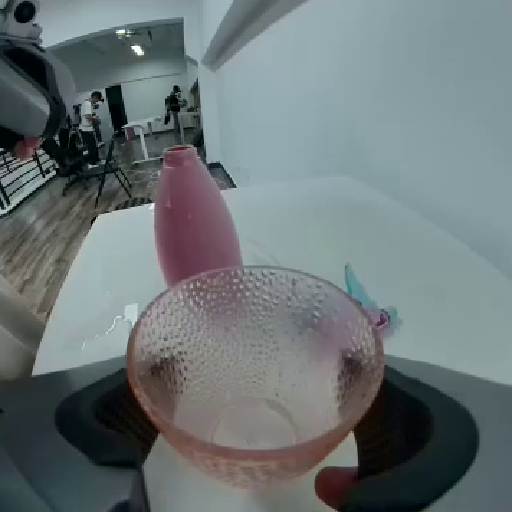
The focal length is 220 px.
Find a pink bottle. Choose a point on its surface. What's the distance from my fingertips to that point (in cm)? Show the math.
Where the fingertips would meet: pixel (242, 349), depth ≈ 10.7 cm
Pink bottle: pixel (193, 223), depth ≈ 17.5 cm
Ahead = object depth − fingertip depth = 17.5 − 10.7 = 6.8 cm
Right of the fingertips ≈ -4.4 cm
Down from the fingertips ≈ -7.2 cm
Total distance = √(ahead² + right² + down²) = √(6.8² + (-4.4)² + (-7.2)²) = 10.8 cm
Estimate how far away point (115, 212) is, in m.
0.421
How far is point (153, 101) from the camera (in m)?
4.105
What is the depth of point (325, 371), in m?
0.091
